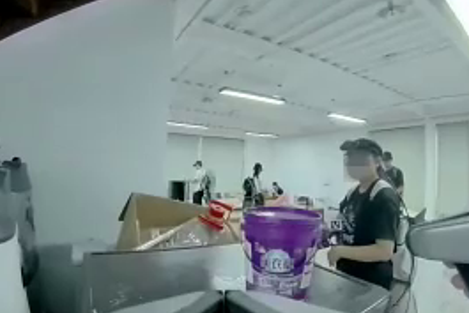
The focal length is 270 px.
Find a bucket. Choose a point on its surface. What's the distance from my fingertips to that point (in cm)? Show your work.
Where the fingertips would meet: at (238, 287), depth ≈ 11.0 cm
Bucket: at (280, 239), depth ≈ 47.1 cm
Ahead = object depth − fingertip depth = 47.1 − 11.0 = 36.1 cm
Right of the fingertips ≈ 10.1 cm
Down from the fingertips ≈ 8.4 cm
Total distance = √(ahead² + right² + down²) = √(36.1² + 10.1² + 8.4²) = 38.4 cm
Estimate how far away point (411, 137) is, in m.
5.037
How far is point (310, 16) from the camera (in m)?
2.367
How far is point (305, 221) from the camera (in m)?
0.481
